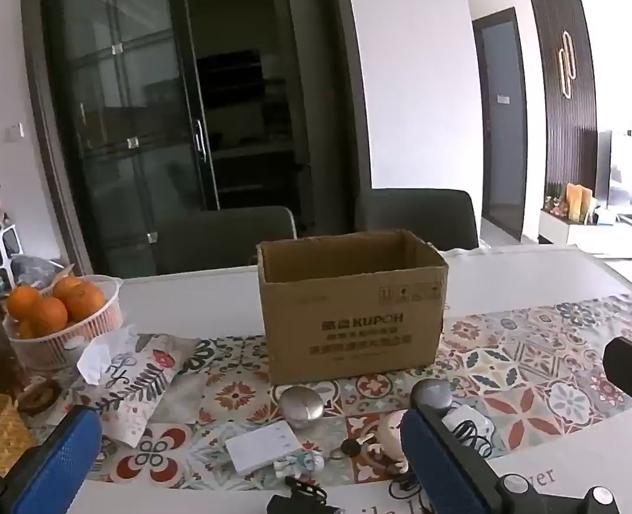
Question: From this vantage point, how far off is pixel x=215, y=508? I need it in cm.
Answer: 28.5cm.

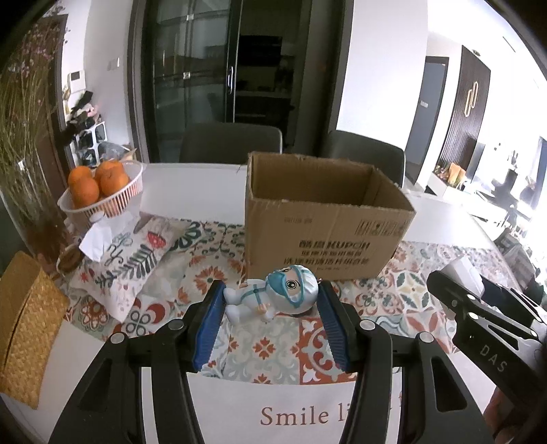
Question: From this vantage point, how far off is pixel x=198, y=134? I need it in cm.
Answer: 65.6cm.

